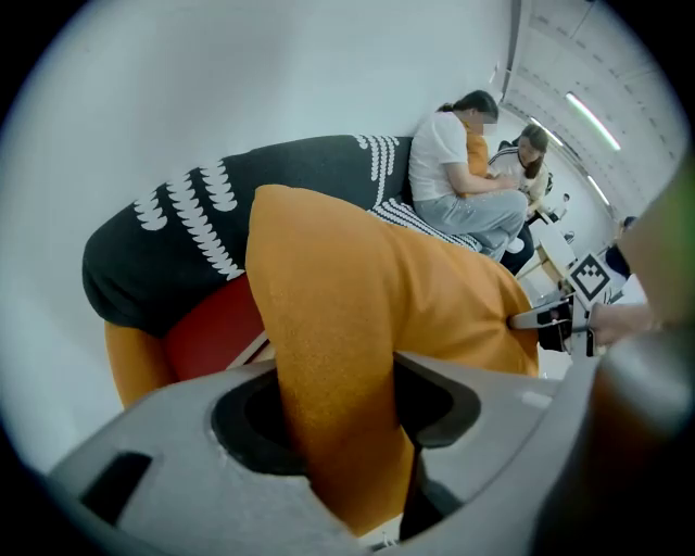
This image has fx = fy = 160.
What's the range from the camera to pixel x=236, y=277, in mm? A rough figure will do. Reply in plain English.
I'd say 355 millimeters.
Tell me if pixel x=287, y=176 is beyond 480 millimeters from the camera. (Y/N)
N
Work out how far pixel x=244, y=180 is from pixel x=236, y=277. I need it in mm. A rough figure will do. Reply in plain English.
The distance is about 223 millimeters.
Estimate depth: pixel x=342, y=151. I need it in mm. A rough figure will do. Reply in plain English.
Looks like 437 millimeters.
At what distance from the camera does pixel x=365, y=180 appear, in mm? A rough figure will do. Reply in plain English.
577 millimeters from the camera.
How far apart, point to point, are pixel x=226, y=297 and pixel x=224, y=285, in mm? A rough figure will do. Reply in plain English.
About 37 millimeters apart.
Is pixel x=224, y=285 less than 600 millimeters from the camera? (Y/N)
Y
Estimate depth: pixel x=244, y=180. I need it in mm. A rough figure will do. Reply in plain English.
282 millimeters.
